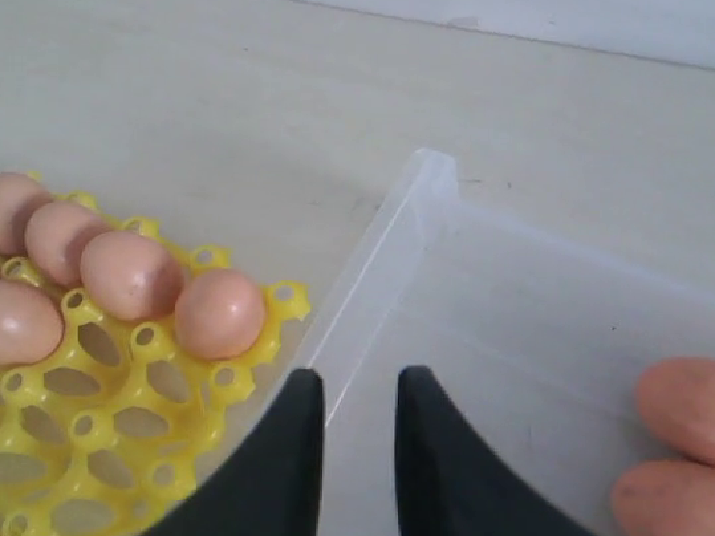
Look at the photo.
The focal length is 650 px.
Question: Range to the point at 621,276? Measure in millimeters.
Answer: From the viewpoint of this photo, the point at 621,276 is 330 millimeters away.

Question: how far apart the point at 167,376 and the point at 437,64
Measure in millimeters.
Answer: Between the point at 167,376 and the point at 437,64, the distance is 256 millimeters.

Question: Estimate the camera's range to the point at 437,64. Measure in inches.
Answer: The point at 437,64 lies at roughly 16.7 inches from the camera.

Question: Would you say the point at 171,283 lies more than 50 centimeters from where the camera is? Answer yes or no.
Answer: No.

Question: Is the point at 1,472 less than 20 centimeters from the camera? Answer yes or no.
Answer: No.

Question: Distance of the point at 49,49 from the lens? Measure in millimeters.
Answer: The depth of the point at 49,49 is 532 millimeters.

